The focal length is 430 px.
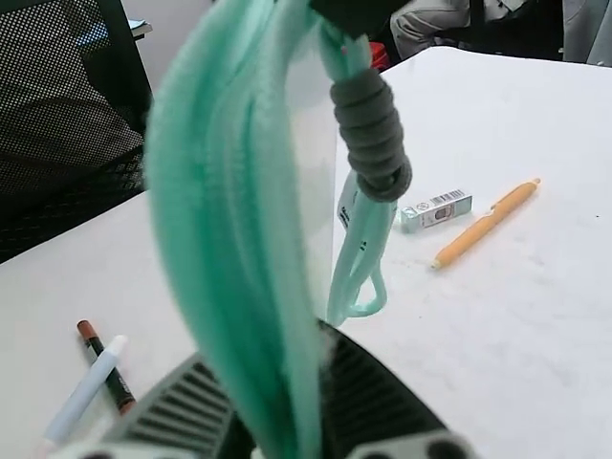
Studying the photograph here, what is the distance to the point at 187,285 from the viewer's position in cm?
11.7

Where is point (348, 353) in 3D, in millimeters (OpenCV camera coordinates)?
(18, 45, 152)

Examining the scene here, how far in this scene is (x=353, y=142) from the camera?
15.7 cm

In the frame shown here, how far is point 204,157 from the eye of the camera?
4.53 inches

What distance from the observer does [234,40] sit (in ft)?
0.40

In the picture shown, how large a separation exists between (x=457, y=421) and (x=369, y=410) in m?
0.17

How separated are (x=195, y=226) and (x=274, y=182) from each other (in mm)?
24

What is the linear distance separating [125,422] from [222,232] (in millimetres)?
62

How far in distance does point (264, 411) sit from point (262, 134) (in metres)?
0.08

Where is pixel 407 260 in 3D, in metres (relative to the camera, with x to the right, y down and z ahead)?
(0.097, 0.031, 0.379)

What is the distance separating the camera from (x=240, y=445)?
0.406ft

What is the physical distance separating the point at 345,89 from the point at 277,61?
34 mm

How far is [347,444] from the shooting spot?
0.12 metres

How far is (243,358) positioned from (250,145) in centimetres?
6.0

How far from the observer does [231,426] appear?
0.405 feet

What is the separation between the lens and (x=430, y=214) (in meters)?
0.41

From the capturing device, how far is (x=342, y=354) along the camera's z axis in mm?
151

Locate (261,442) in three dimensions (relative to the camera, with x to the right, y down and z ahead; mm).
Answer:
(-11, 64, 129)
